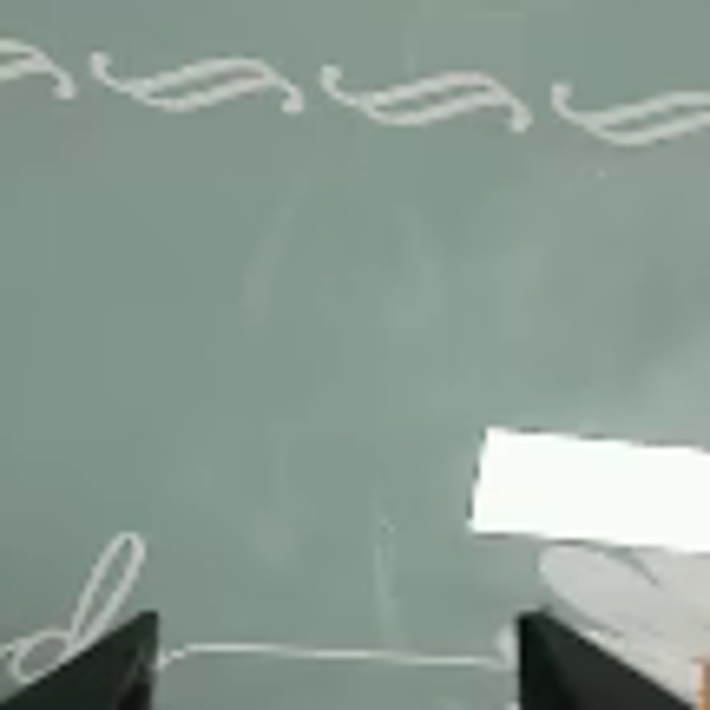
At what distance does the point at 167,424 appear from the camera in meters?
0.27

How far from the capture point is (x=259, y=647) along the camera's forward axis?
295mm

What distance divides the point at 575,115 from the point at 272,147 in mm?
49

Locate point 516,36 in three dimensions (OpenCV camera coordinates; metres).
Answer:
(0.025, -0.050, 0.237)

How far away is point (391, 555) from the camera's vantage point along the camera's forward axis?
28.4 centimetres

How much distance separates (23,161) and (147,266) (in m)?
0.03

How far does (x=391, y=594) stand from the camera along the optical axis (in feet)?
0.95

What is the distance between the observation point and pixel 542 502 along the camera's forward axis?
10.91 inches

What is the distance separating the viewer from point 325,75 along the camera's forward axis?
0.784 ft

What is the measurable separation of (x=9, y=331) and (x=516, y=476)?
0.09 metres

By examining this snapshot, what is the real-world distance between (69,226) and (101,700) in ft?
0.35

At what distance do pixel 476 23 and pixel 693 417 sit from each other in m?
0.08

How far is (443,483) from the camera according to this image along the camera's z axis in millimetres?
276

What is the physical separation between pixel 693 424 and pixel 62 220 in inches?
4.55

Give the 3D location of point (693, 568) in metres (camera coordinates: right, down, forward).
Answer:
(0.063, 0.040, 0.284)

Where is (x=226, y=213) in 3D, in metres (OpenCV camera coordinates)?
(-0.021, -0.023, 0.250)

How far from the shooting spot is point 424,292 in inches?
10.09

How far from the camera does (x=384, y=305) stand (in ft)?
0.84
